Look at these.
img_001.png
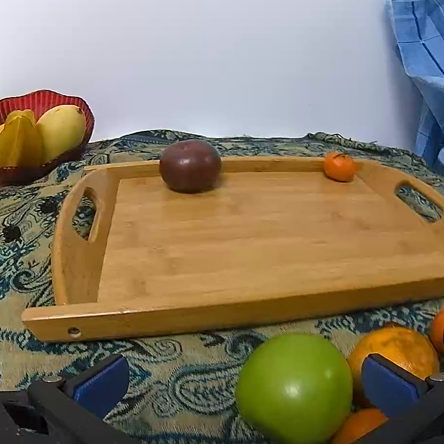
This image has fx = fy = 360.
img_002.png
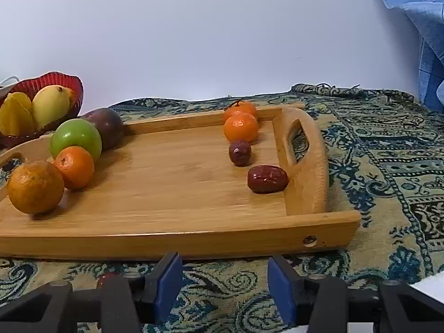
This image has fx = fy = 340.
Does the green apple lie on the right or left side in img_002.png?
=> left
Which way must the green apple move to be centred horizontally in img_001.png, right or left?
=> left
